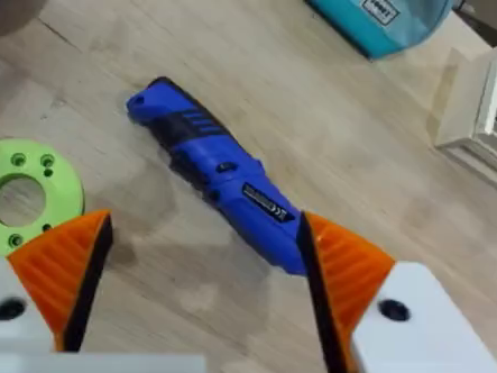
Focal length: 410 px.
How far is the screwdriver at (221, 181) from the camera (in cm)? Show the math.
True span ≈ 5.0 cm
Edge pixels: (204, 199), (249, 154)
Span in pixels = √((249 − 204)² + (199 − 154)²) = 64 px
Depth = focal length × true span ÷ span in pixels = 410 × 5.0 ÷ 64 = 32.0 cm
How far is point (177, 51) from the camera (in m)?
0.36
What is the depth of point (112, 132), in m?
0.33
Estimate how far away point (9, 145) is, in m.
0.28
